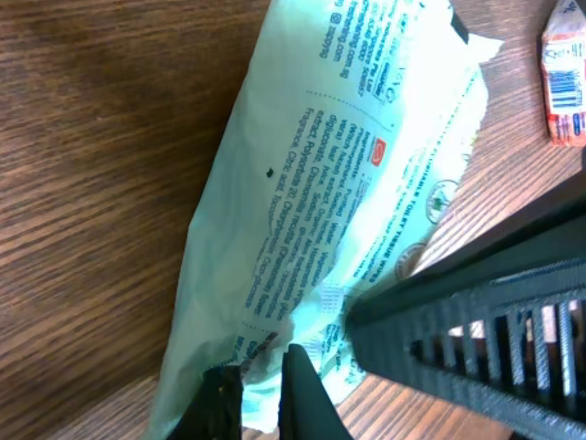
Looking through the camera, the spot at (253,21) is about 102 millimetres away.
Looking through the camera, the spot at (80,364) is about 85 millimetres away.
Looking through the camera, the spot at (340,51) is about 93 millimetres away.
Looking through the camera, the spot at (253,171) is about 96 millimetres away.
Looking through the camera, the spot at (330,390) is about 117 millimetres away.
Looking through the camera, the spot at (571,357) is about 98 millimetres away.
